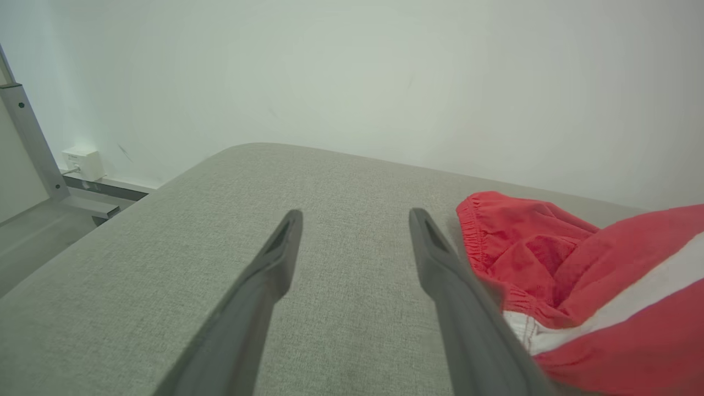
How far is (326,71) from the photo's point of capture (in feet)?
1.939

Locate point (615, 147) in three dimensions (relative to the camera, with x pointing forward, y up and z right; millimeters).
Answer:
(577, 143, 598)

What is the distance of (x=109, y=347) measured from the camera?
0.573 feet

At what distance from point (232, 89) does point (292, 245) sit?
2.230 ft

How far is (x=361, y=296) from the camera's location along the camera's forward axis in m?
0.229

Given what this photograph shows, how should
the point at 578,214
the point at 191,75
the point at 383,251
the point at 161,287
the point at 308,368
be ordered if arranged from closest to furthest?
the point at 308,368 → the point at 161,287 → the point at 383,251 → the point at 578,214 → the point at 191,75

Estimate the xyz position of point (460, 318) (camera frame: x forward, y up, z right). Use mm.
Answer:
(68, -28, 28)

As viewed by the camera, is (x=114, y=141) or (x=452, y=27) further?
(x=114, y=141)

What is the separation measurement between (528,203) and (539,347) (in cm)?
14.5

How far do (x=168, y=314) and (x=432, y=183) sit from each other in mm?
366

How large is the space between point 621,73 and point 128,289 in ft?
2.838

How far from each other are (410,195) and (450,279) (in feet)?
0.975

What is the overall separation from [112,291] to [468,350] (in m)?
0.273

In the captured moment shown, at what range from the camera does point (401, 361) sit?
0.189 metres

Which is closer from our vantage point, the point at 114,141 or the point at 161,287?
the point at 161,287

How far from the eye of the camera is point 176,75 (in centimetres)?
64.0

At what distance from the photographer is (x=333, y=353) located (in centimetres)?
19.0

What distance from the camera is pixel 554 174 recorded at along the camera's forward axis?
24.63 inches

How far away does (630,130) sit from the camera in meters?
0.556

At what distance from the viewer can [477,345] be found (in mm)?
61

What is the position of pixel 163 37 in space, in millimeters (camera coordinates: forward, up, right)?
(602, 409, -447)

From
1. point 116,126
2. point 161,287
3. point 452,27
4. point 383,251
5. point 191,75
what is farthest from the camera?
point 116,126

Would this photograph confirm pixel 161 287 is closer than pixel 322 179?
Yes
